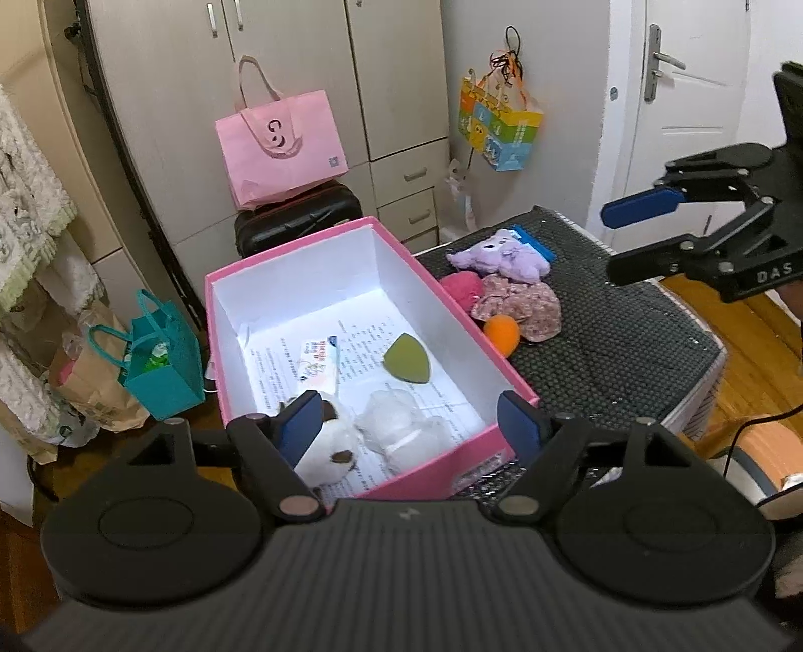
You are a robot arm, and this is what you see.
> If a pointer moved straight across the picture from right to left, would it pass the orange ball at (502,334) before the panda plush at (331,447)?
Yes
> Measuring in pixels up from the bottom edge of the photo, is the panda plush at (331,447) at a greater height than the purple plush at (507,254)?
No
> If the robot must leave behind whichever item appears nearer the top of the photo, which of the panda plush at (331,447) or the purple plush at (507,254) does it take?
The panda plush
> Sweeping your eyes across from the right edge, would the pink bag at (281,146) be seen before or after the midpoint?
After
